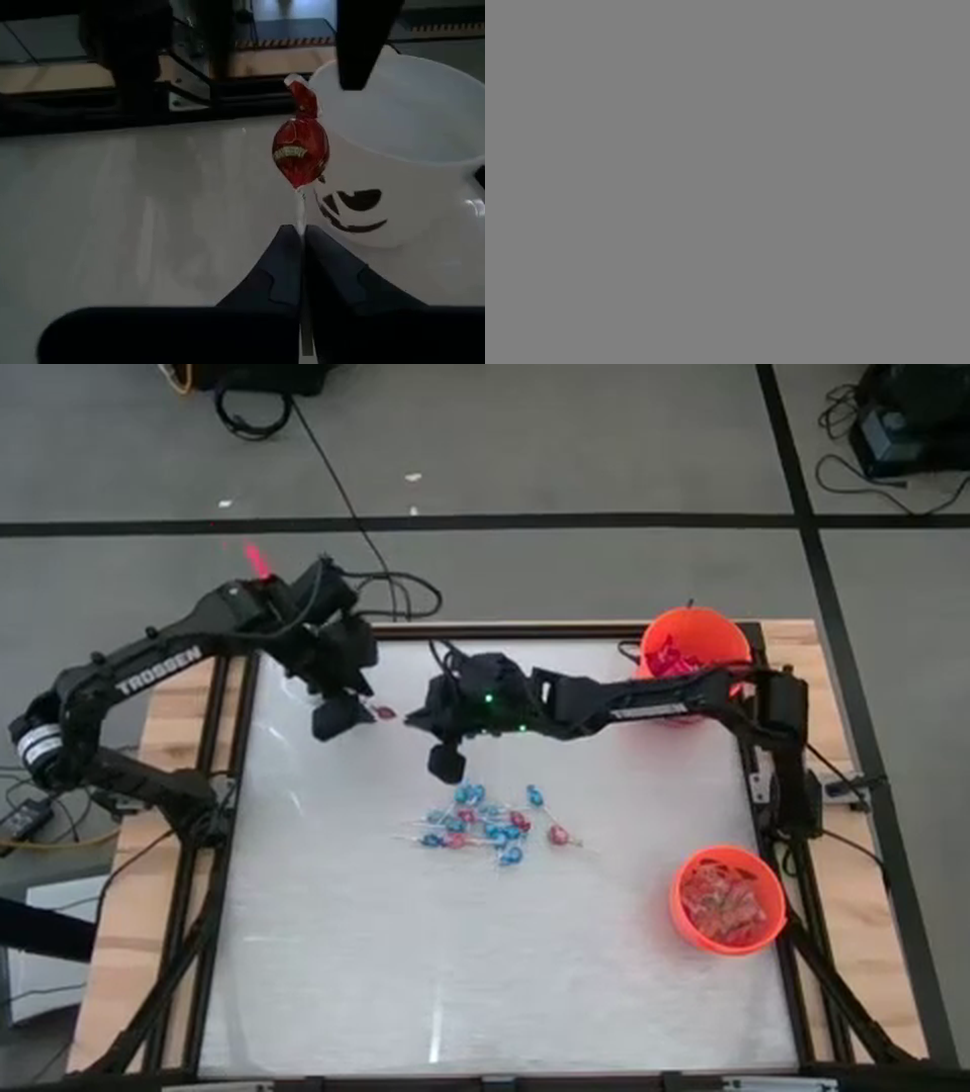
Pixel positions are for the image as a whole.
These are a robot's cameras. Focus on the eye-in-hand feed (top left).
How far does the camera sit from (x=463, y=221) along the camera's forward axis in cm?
29.9

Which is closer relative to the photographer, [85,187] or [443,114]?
[443,114]

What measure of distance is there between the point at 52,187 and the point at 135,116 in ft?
0.402

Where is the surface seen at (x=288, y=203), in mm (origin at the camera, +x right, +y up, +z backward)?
(47, -22, -327)

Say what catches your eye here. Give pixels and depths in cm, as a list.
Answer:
- red foil-wrapped lollipop (298, 151): 11.2 cm

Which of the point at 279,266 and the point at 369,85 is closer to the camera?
the point at 279,266

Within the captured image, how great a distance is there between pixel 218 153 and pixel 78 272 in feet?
0.605

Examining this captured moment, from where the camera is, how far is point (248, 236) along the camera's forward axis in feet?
0.993

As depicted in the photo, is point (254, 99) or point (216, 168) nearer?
point (216, 168)

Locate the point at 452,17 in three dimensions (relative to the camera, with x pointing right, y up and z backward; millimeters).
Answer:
(1781, 1398, -2624)

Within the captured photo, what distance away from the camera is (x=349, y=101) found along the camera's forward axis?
294 millimetres

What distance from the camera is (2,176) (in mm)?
374

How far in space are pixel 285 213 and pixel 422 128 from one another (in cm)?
15.1

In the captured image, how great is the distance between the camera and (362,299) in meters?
0.059

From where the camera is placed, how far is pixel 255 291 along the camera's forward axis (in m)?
0.063

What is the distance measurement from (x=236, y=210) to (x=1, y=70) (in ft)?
1.514

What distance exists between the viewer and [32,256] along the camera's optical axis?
0.980 feet

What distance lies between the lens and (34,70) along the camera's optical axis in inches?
20.77
